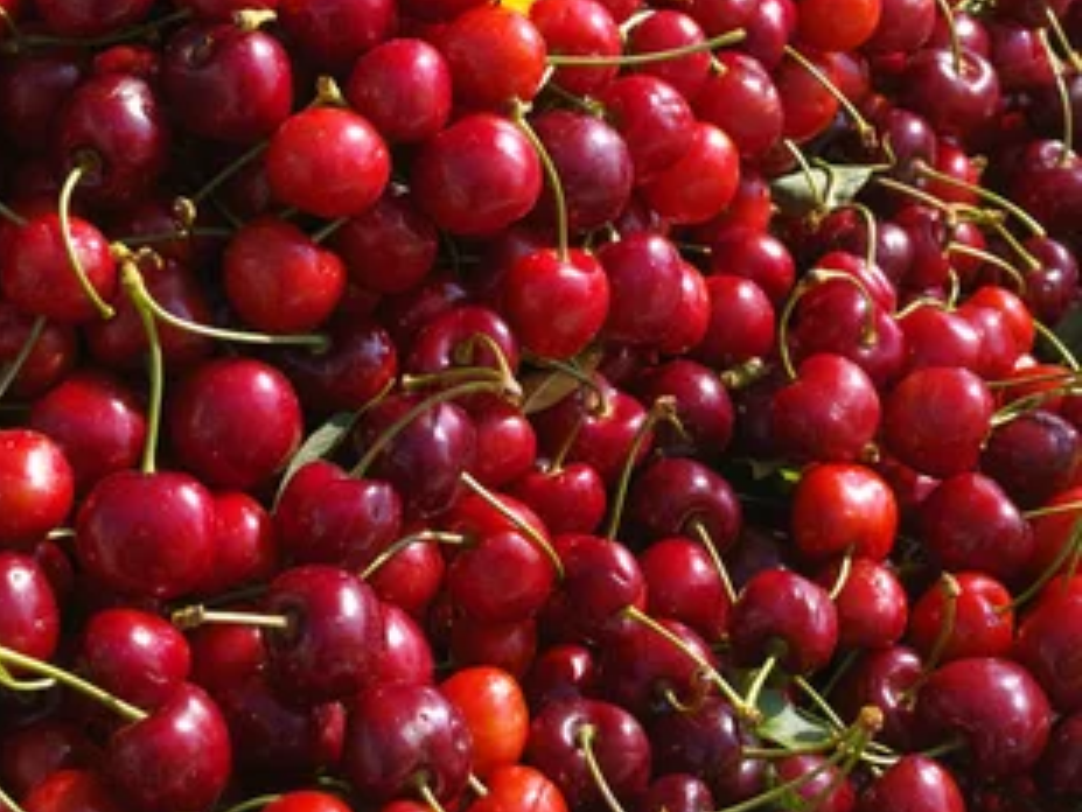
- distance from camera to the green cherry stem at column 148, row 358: 52.5 cm.
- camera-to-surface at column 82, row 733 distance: 49.7 cm.
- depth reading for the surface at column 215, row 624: 50.2 cm.
